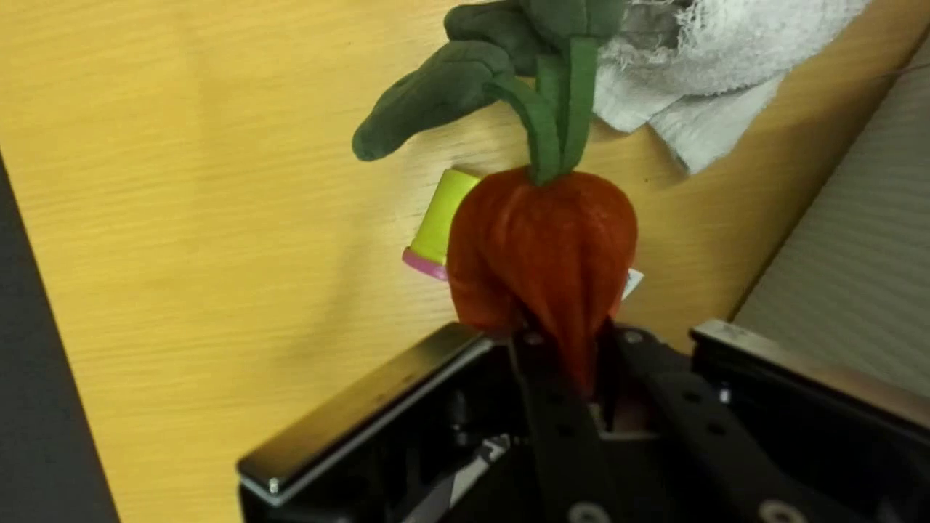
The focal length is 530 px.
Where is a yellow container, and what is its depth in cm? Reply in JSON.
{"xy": [424, 255], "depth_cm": 28.2}
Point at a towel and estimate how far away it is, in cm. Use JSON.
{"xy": [695, 62], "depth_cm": 22.9}
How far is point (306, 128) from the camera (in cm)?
31.9
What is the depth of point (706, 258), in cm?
30.5
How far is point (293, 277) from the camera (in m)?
0.34
